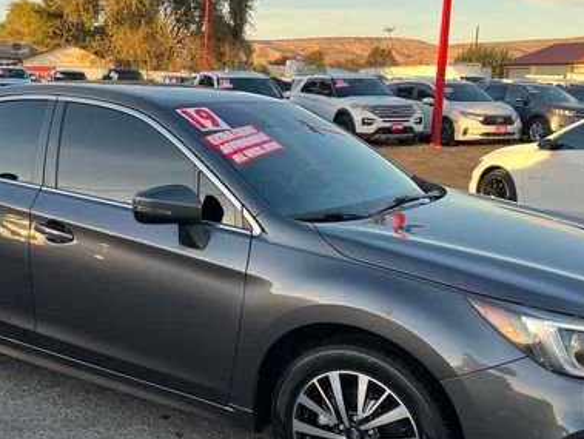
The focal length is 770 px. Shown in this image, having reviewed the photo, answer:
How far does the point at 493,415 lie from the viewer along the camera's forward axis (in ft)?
8.72

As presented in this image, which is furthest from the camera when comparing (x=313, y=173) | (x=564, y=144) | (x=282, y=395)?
(x=564, y=144)

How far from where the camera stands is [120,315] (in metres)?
3.41

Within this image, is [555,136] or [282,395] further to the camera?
[555,136]

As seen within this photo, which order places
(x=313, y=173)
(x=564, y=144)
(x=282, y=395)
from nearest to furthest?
(x=282, y=395) → (x=313, y=173) → (x=564, y=144)

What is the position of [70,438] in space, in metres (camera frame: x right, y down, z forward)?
(-1.05, 1.03, 3.53)

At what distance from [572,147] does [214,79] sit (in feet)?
35.2

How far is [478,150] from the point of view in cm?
1804

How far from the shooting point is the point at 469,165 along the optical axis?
1524cm

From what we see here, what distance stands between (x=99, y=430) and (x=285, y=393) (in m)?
1.11

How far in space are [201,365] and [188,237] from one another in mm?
548

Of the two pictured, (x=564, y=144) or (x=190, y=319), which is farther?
(x=564, y=144)

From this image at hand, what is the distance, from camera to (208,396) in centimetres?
326

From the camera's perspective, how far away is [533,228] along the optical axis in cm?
363

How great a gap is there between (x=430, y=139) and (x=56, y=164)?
1636 centimetres

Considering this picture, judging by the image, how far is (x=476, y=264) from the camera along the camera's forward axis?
292cm

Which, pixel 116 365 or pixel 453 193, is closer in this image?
pixel 116 365

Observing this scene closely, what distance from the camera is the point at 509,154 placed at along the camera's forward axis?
31.5 ft

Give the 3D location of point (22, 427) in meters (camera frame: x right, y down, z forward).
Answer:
(-1.31, 1.01, 3.62)

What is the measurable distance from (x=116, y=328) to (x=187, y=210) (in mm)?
711

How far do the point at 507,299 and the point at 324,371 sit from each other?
0.74 m

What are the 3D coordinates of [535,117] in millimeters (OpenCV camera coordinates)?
(6180, -2573, 20163)

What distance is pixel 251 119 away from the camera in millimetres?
3835
